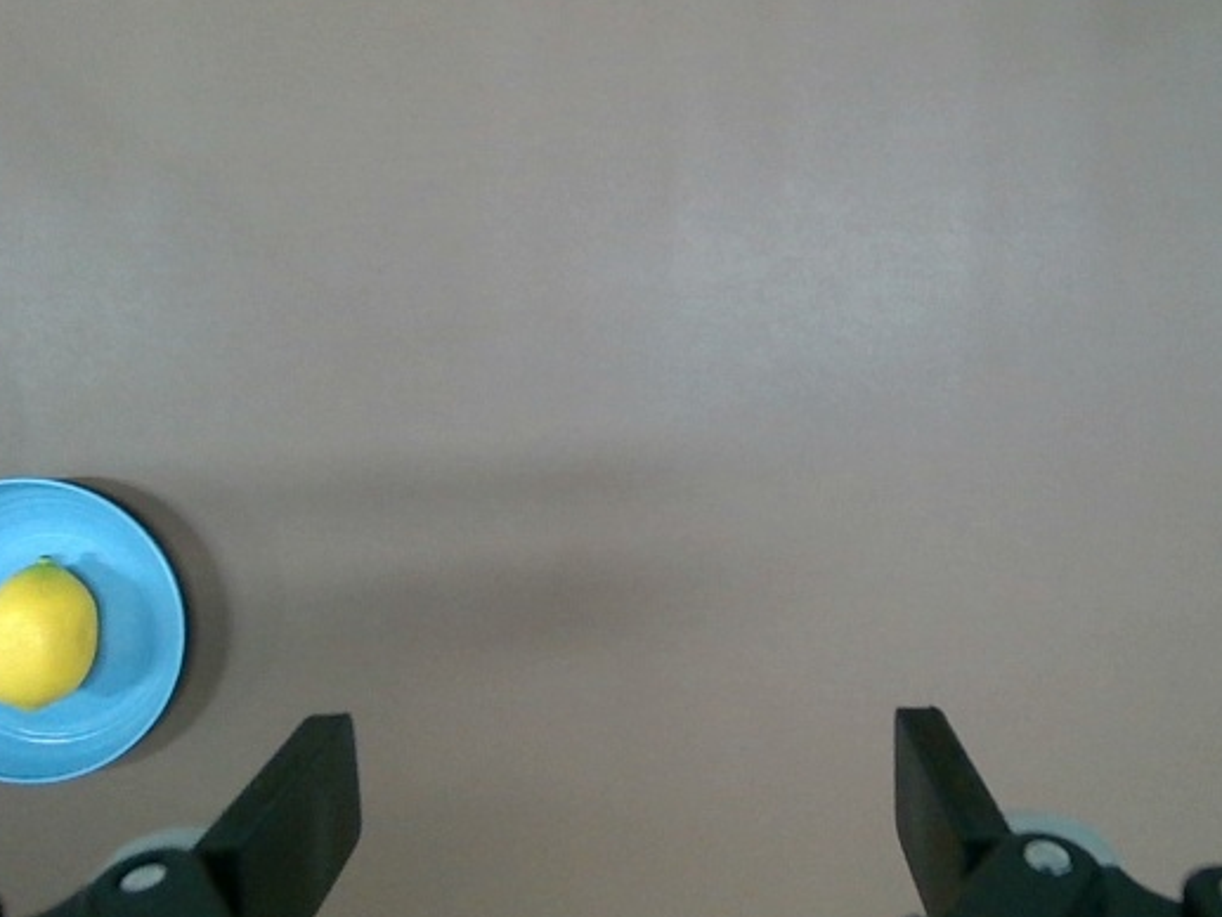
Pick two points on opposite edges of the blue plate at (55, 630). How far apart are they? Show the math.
Actual size ≈ 19.6 cm
Edge pixels: (55, 480), (55, 781)
Size in pixels = 781 − 480 = 301 px
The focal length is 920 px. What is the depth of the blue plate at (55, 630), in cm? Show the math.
Distance from the camera = focal length × actual size / size in pixels = 920 × 19.6 / 301 = 59.9 cm
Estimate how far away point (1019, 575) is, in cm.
61.3
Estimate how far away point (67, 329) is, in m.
0.602
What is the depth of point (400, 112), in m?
0.600
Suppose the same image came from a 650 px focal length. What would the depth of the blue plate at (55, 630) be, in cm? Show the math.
Distance from the camera = focal length × actual size / size in pixels = 650 × 19.6 / 301 = 42.3 cm
